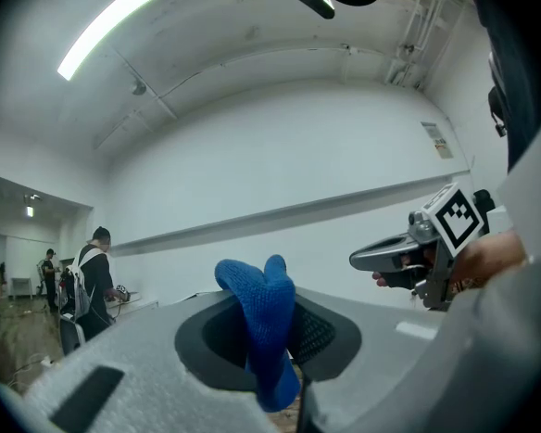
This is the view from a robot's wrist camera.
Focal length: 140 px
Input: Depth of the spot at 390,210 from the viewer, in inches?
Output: 44 in
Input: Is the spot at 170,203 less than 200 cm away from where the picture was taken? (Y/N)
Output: Y
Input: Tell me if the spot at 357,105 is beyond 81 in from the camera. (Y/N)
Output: N
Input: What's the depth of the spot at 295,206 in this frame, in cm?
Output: 112 cm
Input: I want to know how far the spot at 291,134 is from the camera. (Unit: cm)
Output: 121 cm
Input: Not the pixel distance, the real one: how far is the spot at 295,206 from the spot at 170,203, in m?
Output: 1.23 m
